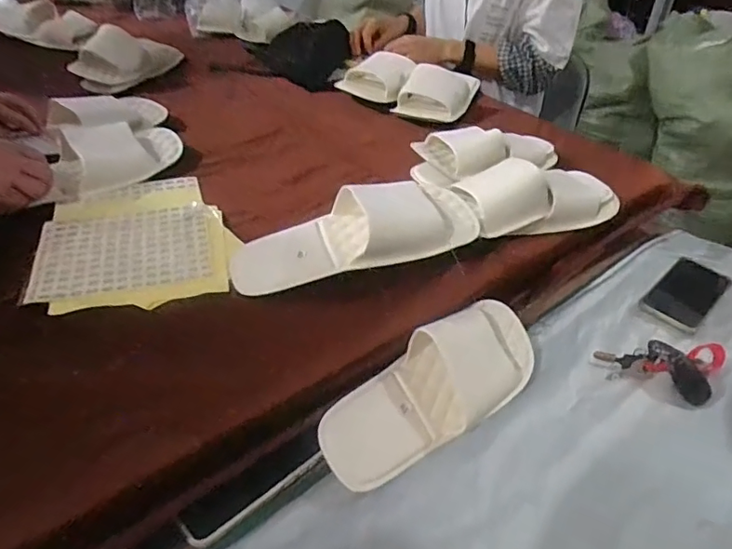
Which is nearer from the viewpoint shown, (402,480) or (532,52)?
(402,480)

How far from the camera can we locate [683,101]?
1878mm

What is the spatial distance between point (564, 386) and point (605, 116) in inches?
69.25

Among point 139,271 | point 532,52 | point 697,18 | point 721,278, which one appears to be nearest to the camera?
point 139,271

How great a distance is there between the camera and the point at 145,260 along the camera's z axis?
600mm

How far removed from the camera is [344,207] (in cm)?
64.0

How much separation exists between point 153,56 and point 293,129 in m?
0.332

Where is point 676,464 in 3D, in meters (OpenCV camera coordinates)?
(0.322, 0.197, 0.545)

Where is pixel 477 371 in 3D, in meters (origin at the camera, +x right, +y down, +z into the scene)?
(0.119, 0.103, 0.571)

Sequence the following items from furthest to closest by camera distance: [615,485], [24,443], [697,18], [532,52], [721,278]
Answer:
1. [697,18]
2. [532,52]
3. [721,278]
4. [615,485]
5. [24,443]

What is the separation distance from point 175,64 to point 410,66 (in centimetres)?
43.7

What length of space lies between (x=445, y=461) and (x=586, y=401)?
18.9 centimetres

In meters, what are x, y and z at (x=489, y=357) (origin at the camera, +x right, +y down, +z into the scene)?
(0.133, 0.089, 0.577)

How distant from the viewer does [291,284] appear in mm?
562

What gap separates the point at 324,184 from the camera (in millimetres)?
785

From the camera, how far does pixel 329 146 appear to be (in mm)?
848

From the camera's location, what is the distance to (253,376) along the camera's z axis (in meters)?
0.546

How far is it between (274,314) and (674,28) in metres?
2.256

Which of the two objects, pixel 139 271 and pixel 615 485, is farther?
pixel 139 271

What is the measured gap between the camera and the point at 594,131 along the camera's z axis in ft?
6.791

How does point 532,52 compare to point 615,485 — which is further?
point 532,52

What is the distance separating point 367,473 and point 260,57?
0.883 metres

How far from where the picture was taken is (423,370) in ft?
1.921
